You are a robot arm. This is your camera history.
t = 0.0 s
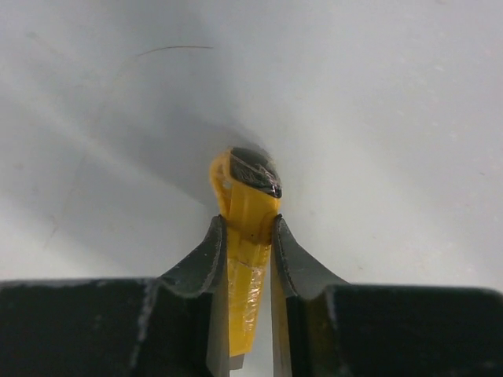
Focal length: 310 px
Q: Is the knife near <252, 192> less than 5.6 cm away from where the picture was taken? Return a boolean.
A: False
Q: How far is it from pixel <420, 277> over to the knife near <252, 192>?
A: Straight line: 10.2 cm.
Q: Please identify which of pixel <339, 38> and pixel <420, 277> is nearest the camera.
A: Pixel <339, 38> is closer to the camera.
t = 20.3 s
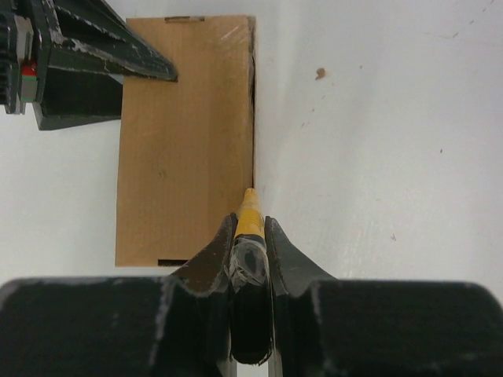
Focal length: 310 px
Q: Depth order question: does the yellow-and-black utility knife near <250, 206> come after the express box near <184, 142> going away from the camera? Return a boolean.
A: False
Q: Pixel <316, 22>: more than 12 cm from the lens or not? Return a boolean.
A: True
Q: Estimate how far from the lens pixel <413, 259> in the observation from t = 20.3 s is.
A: It's about 24.8 cm away.
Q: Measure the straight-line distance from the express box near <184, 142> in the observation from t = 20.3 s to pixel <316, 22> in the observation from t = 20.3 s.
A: Roughly 16.7 cm in a straight line.
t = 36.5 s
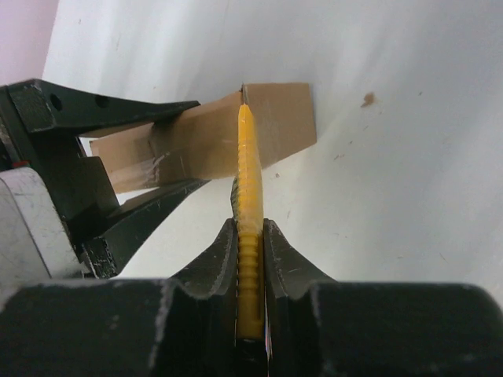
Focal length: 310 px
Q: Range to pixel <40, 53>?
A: Around 61.2 cm.
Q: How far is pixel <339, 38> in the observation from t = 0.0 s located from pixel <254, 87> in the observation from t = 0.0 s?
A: They're about 3.9 cm apart.
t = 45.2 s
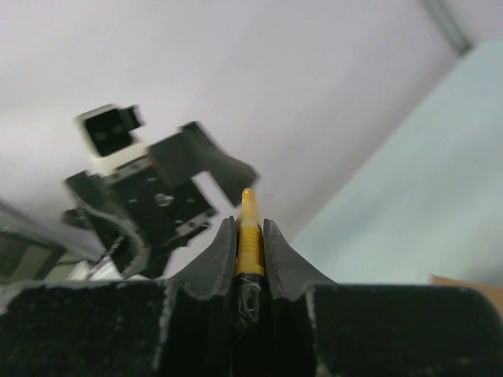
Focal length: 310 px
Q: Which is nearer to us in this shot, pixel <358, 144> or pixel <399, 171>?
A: Going with pixel <399, 171>.
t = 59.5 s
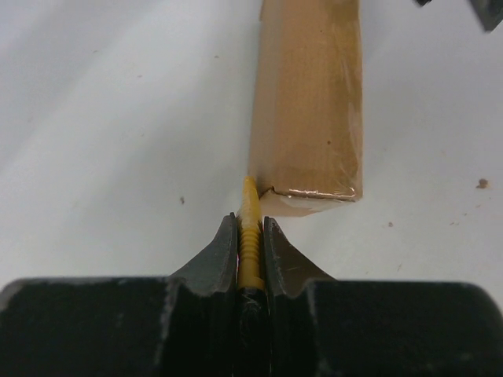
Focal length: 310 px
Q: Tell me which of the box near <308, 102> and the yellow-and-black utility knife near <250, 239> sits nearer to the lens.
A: That would be the yellow-and-black utility knife.
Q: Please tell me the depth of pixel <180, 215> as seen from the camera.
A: Roughly 25.5 cm.
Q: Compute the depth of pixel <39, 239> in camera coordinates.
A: Roughly 24.4 cm from the viewpoint.
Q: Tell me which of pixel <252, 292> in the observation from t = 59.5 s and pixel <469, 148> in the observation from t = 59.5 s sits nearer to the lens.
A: Pixel <252, 292> in the observation from t = 59.5 s is the nearer one.
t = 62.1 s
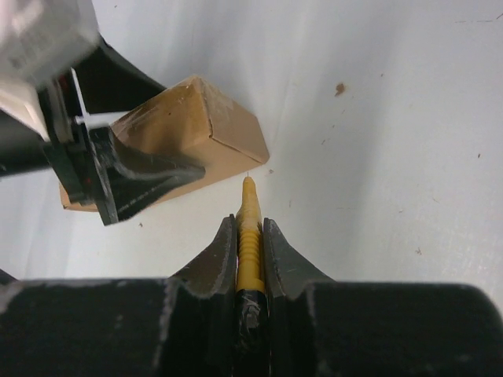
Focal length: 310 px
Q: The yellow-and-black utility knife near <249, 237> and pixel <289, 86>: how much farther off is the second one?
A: by 17.6 cm
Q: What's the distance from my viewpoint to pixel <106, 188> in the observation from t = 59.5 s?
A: Somewhere near 25.5 cm.
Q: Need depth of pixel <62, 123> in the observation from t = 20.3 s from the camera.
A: It's roughly 22.4 cm from the lens.
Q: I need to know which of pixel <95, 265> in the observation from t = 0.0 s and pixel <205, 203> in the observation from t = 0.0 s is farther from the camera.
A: Pixel <95, 265> in the observation from t = 0.0 s lies farther out.
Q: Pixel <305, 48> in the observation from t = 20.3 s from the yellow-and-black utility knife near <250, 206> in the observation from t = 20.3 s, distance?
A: I'd say 19.1 cm.
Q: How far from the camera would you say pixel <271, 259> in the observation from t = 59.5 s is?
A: I'd estimate 9.5 cm.
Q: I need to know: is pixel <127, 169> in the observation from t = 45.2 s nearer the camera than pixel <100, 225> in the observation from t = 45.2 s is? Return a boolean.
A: False
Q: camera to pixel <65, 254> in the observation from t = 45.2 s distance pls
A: Roughly 73.0 cm.
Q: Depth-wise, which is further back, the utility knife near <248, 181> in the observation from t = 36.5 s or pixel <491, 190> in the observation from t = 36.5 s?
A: Pixel <491, 190> in the observation from t = 36.5 s.
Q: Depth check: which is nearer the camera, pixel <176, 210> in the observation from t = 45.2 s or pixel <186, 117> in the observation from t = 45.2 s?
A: Pixel <176, 210> in the observation from t = 45.2 s, by the look of it.
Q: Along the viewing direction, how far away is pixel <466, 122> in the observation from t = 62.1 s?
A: 23.1 cm, roughly.
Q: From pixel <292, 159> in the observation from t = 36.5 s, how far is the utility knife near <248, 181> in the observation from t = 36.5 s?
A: Around 14.4 cm.
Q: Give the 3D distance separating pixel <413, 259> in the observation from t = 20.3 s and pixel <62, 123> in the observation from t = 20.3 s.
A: Roughly 29.0 cm.
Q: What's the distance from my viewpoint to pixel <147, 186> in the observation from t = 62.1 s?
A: Around 22.9 cm.
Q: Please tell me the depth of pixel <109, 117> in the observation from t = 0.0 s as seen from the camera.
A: About 14.7 cm.
